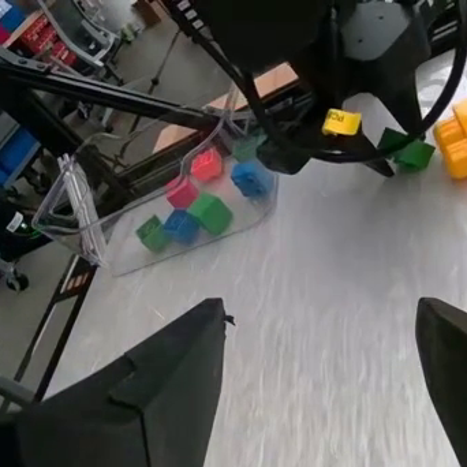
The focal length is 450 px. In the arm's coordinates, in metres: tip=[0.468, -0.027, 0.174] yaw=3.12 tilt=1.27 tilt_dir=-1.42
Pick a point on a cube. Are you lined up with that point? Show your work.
Cube: at (210, 212)
Going straight down, the gripper lands: below the picture
Gap right in the picture ≈ -0.155 m
Gap up in the picture ≈ 0.293 m
Picture right, in the arm's axes = (cos(yaw), sin(yaw)) = (cos(3.12), sin(3.12)) = (-1.000, 0.022)
Picture up, in the arm's axes = (-sin(yaw), cos(yaw)) = (-0.022, -1.000)
Move = gap right · picture right + gap up · picture up = -0.155 · (-1.000, 0.022) + 0.293 · (-0.022, -1.000) = (0.149, -0.296) m
Goal = tip + move = (0.468, -0.027) + (0.149, -0.296) = (0.617, -0.323) m
Distance to move = √(0.149² + (-0.296)²) = 0.331 m
Lined up (within 0.02 m)? 0.331 ≥ 0.02, so no
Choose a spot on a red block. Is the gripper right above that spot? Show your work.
Red block: at (183, 193)
Going straight down, the gripper lands: below the picture
Gap right in the picture ≈ -0.165 m
Gap up in the picture ≈ 0.293 m
Picture right, in the arm's axes = (cos(yaw), sin(yaw)) = (cos(3.12), sin(3.12)) = (-1.000, 0.022)
Picture up, in the arm's axes = (-sin(yaw), cos(yaw)) = (-0.022, -1.000)
Move = gap right · picture right + gap up · picture up = -0.165 · (-1.000, 0.022) + 0.293 · (-0.022, -1.000) = (0.159, -0.297) m
Goal = tip + move = (0.468, -0.027) + (0.159, -0.297) = (0.627, -0.324) m
Distance to move = √(0.159² + (-0.297)²) = 0.337 m
Lined up (within 0.02 m)? 0.337 ≥ 0.02, so no
